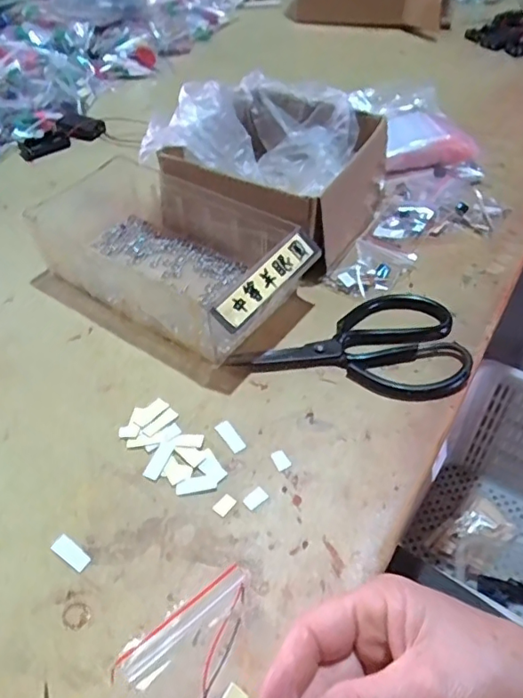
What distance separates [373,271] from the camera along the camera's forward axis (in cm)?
50.9

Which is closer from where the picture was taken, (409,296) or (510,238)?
(409,296)

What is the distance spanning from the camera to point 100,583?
33.7 cm

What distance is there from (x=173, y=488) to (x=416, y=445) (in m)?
0.171

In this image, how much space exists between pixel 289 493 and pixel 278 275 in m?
0.167

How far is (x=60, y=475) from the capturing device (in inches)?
15.30

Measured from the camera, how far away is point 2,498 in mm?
379

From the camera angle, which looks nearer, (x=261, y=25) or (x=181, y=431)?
(x=181, y=431)

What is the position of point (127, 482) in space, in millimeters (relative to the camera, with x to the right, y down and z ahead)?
(-92, 92, 382)

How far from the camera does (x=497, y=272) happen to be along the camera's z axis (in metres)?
0.515

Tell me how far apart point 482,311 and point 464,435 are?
718 millimetres

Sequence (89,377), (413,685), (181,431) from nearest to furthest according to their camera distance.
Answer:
(413,685)
(181,431)
(89,377)

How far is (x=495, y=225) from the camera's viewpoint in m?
0.565

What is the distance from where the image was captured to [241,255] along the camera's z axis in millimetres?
533

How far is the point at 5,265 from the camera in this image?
555 mm

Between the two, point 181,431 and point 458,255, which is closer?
point 181,431

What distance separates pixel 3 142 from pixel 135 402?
0.473m

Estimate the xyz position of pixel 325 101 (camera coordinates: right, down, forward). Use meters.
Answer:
(0.067, -0.256, 0.572)

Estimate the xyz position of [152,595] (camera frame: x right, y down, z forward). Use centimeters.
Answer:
(-6.5, 14.7, 33.0)

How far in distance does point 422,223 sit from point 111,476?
377mm

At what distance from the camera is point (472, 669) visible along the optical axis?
0.732 ft

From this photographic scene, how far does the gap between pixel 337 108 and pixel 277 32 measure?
521 millimetres

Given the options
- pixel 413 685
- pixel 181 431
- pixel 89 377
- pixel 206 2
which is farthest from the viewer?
pixel 206 2
